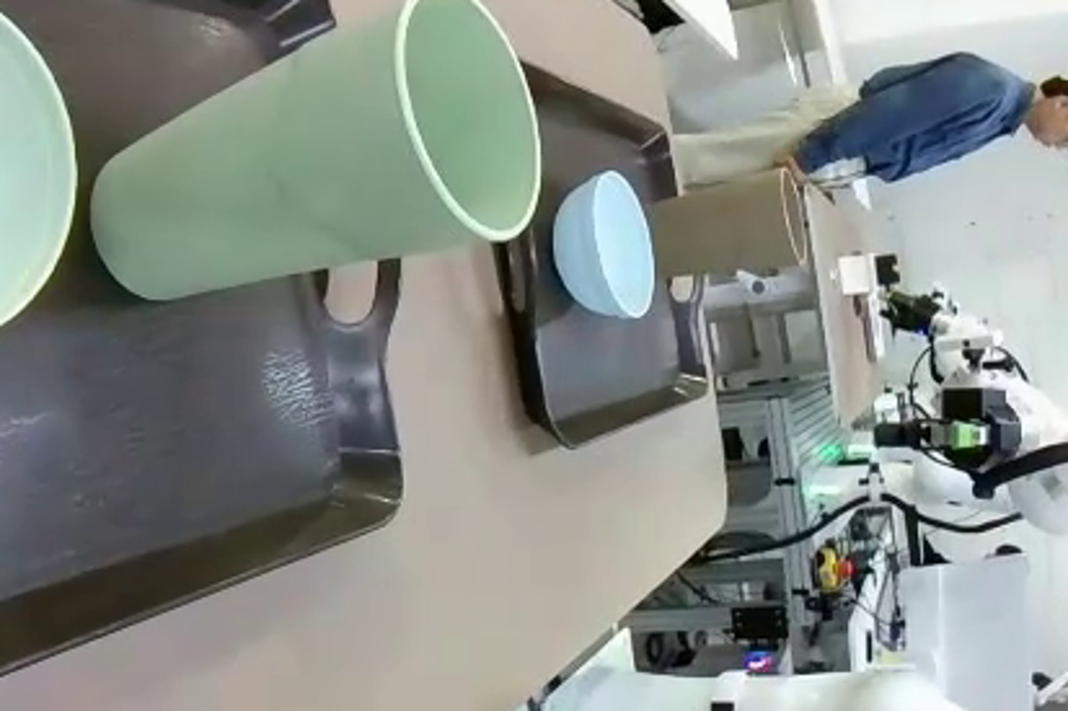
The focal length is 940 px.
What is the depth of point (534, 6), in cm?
88.3
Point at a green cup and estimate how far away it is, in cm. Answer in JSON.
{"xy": [381, 143], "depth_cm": 27.6}
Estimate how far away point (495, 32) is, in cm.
32.4
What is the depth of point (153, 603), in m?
0.356
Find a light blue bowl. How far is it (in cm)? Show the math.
Position in the image: (598, 233)
Edge pixels: (593, 178), (611, 317)
Size in the image = sqrt((611 - 593)**2 + (317 - 178)**2) = 140 px
True size ~ 11.5 cm
Distance from the camera = focal length * true size / size in the image = 940 * 11.5 / 140 = 77.2 cm
